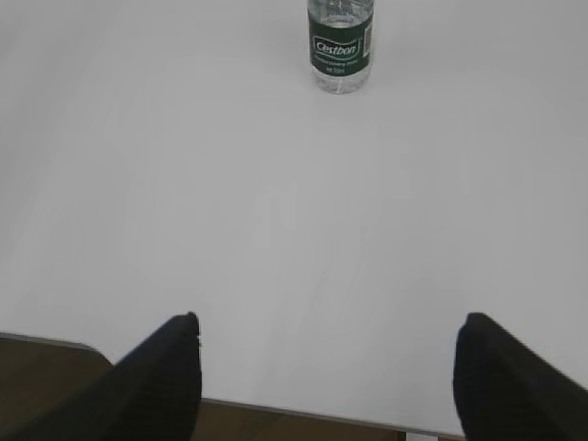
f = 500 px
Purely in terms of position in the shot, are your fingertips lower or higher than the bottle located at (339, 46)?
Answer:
lower
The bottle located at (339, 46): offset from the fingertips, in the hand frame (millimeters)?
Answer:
20 to the right, 35 up and 361 forward
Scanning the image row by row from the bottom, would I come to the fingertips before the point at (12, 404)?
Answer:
no
